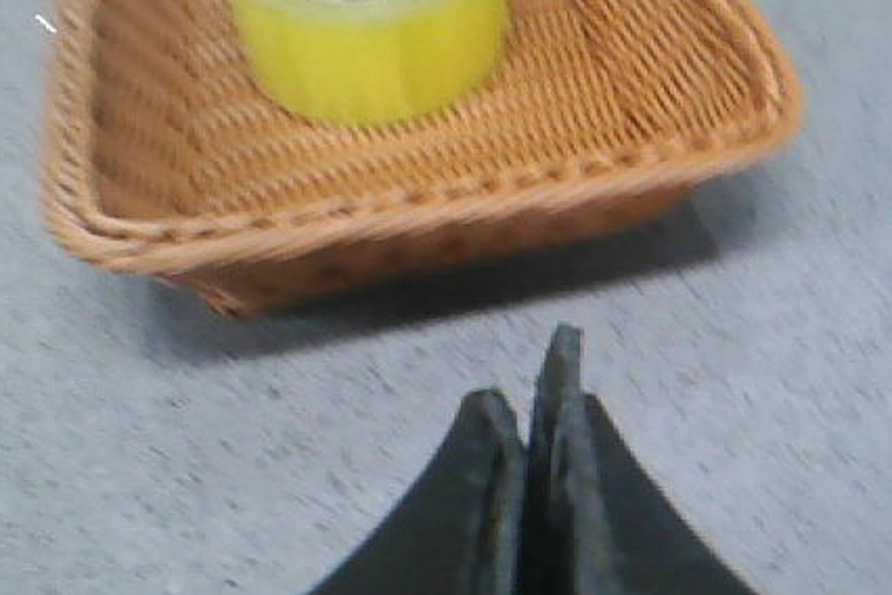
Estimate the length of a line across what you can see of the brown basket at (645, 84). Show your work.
Physical span ≈ 24.6 cm
Edges: (57, 45), (775, 45)
Span in the image = 775 - 57 = 718 px
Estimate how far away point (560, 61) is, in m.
0.437
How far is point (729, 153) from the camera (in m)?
0.322
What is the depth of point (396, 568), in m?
0.076
